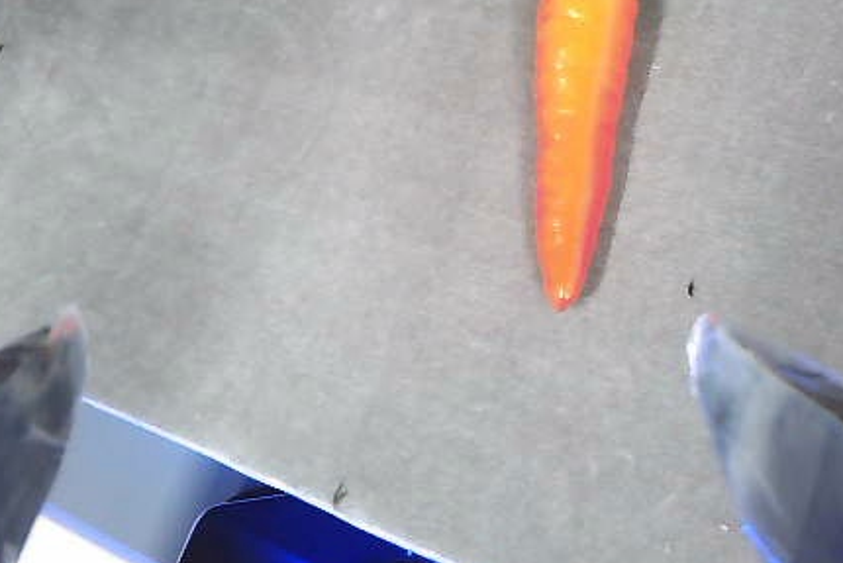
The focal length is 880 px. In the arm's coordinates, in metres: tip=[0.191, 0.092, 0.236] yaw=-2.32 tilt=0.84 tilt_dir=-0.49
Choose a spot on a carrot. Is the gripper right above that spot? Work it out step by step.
Carrot: at (587, 14)
Where the gripper would land: (554, 484)
Offset right in the picture ≈ 0.030 m
Offset up in the picture ≈ 0.176 m
Picture right, in the arm's axes = (cos(yaw), sin(yaw)) = (cos(-2.32), sin(-2.32)) = (-0.681, -0.732)
Picture up, in the arm's axes = (-sin(yaw), cos(yaw)) = (0.732, -0.681)
Move = offset right × picture right + offset up × picture up = 0.030 × (-0.681, -0.732) + 0.176 × (0.732, -0.681) = (0.108, -0.142) m
New position = tip + move = (0.191, 0.092) + (0.108, -0.142) = (0.299, -0.050) m
Length of the move = √(0.108² + (-0.142)²) = 0.178 m
Lined up (within 0.02 m)? 0.178 ≥ 0.02, so no
